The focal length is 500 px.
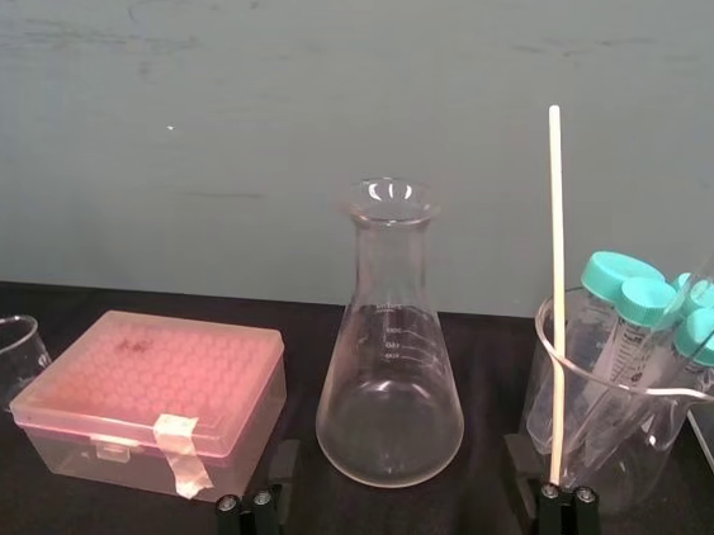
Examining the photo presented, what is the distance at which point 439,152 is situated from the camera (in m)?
0.587

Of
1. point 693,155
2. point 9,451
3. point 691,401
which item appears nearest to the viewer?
point 691,401

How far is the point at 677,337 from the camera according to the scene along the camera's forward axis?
196 millimetres

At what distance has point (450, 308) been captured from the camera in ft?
2.306

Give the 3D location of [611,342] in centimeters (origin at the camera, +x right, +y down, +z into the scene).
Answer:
(11.4, 3.4, 21.7)

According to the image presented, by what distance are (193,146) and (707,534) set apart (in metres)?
0.621

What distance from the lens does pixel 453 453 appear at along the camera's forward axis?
27.2 centimetres

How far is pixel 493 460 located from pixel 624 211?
42.9cm

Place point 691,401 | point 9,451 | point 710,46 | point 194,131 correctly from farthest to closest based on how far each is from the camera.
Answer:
1. point 194,131
2. point 710,46
3. point 9,451
4. point 691,401

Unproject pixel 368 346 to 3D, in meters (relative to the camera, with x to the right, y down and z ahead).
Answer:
(0.006, 0.038, 0.238)

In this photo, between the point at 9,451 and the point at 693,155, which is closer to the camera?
the point at 9,451

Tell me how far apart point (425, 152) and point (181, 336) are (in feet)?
1.282

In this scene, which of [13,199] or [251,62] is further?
[13,199]

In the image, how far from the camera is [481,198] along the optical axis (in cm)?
60.7

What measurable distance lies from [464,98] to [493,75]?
1.48 inches

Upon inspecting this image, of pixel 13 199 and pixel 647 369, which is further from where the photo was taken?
pixel 13 199

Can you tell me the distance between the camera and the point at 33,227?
751 mm

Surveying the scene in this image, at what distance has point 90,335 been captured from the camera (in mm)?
293

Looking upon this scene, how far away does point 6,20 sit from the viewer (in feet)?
1.944

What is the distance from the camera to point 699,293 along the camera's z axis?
199mm

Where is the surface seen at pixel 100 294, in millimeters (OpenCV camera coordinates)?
(-215, 23, 423)

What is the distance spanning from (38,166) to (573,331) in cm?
72.3

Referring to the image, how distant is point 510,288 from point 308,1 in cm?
42.3
